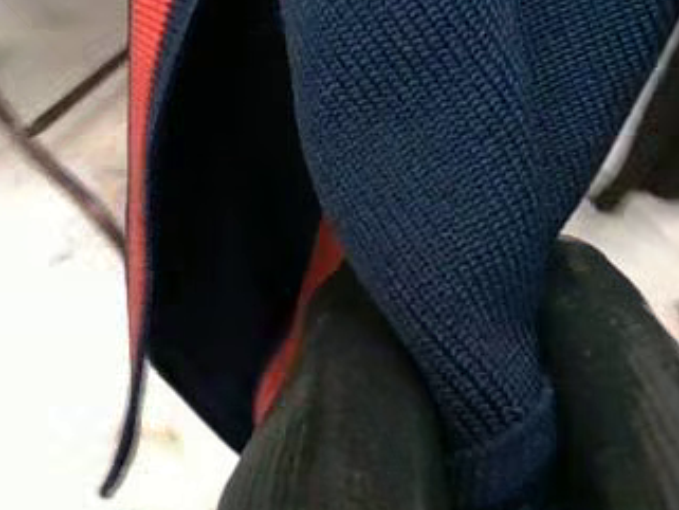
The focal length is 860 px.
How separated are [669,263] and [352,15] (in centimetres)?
107.7

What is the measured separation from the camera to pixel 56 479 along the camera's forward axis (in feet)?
2.793

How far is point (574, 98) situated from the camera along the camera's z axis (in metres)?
0.070

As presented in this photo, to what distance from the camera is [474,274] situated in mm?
67

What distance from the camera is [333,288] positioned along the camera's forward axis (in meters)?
0.076

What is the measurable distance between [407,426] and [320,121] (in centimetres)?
2.5

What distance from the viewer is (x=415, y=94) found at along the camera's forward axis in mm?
66

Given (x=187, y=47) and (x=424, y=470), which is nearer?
(x=424, y=470)

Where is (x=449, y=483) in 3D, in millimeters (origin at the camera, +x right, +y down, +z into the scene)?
(9, 18, 68)

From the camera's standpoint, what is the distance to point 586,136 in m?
0.071

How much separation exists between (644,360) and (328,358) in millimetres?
25

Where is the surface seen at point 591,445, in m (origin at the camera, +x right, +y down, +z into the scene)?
(0.018, 0.014, 0.063)

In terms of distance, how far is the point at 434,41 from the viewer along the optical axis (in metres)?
0.066

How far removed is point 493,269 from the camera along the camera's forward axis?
0.067 meters

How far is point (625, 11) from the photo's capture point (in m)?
0.071

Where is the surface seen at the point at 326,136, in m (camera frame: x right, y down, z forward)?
(-0.001, -0.009, 0.068)

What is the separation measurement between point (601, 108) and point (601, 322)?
0.058 feet
